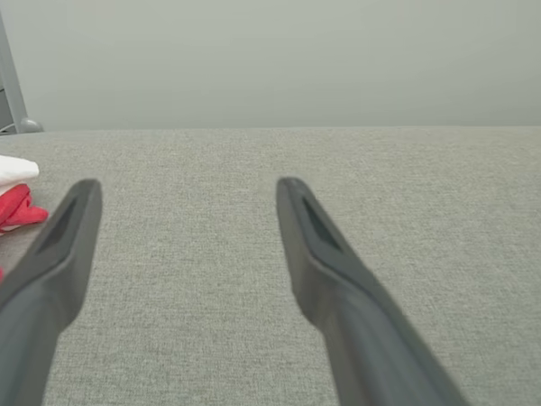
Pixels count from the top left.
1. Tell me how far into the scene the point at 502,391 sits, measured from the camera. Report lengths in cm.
25.8 centimetres
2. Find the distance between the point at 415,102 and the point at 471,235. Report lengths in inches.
16.6 inches
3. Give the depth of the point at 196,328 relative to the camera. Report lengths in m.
0.263 metres
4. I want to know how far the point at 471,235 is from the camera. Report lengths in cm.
34.5 centimetres
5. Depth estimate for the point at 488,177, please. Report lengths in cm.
41.1 centimetres
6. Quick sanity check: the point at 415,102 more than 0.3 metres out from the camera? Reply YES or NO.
YES
